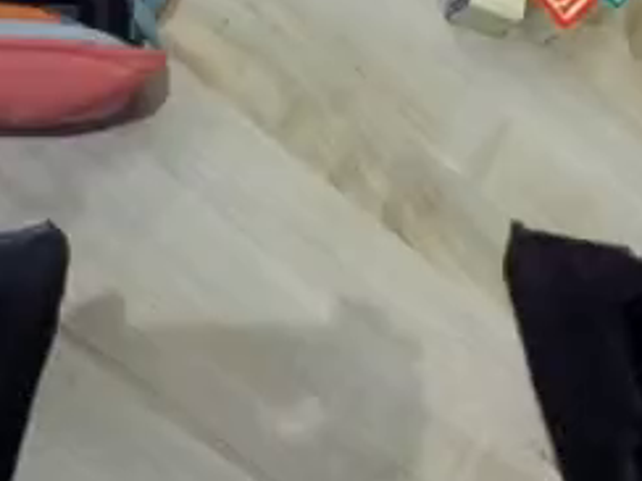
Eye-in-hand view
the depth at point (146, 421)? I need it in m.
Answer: 0.447 meters
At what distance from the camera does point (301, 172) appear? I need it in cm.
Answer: 47.7 centimeters
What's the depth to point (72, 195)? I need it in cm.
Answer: 44.4 centimeters
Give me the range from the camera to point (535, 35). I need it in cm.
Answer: 52.1 centimeters
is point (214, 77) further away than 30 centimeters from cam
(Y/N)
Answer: Y
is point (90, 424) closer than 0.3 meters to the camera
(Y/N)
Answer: N
